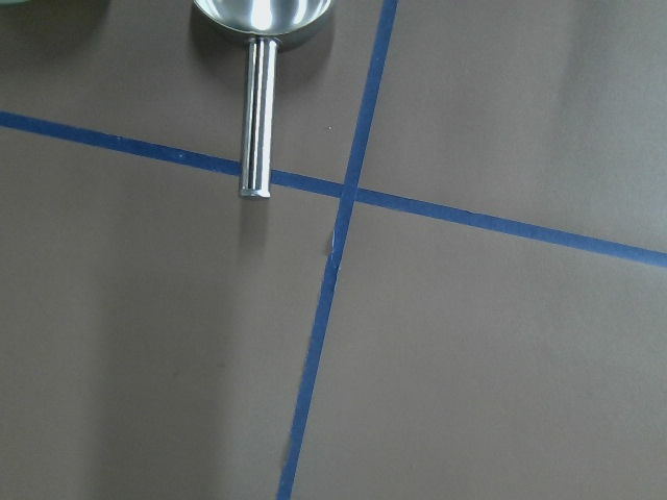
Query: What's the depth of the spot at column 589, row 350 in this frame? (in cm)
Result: Roughly 35.6 cm
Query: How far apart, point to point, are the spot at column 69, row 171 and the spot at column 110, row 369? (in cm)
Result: Roughly 13.9 cm
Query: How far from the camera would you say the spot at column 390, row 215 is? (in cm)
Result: Roughly 34.1 cm
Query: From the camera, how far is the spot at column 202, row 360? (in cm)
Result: Roughly 34.0 cm
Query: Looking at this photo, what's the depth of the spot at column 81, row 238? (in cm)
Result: Roughly 32.9 cm
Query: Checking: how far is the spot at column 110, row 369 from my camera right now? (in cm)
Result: Roughly 33.6 cm
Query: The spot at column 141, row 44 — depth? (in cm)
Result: Roughly 32.4 cm
